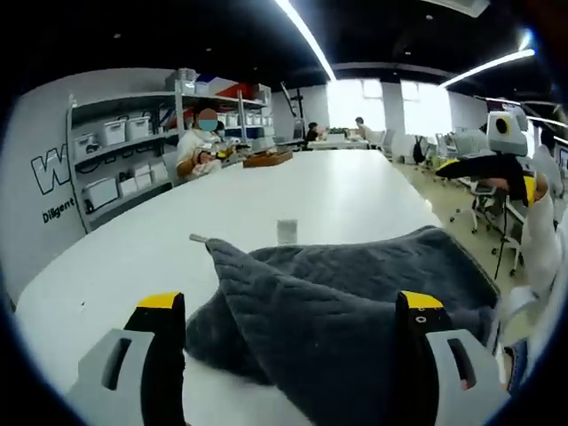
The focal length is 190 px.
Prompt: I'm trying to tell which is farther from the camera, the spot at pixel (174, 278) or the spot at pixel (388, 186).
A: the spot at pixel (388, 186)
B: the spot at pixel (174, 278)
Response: A

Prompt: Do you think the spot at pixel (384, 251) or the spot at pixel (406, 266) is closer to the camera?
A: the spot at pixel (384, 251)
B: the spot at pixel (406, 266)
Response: B

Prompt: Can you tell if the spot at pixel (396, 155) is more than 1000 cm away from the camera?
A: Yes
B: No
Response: B

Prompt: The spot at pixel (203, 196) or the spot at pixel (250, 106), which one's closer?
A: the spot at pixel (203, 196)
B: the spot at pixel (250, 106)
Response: A

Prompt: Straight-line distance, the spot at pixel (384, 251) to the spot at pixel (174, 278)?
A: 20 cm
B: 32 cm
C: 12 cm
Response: B

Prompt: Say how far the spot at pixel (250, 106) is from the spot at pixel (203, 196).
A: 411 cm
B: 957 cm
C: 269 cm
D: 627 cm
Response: A

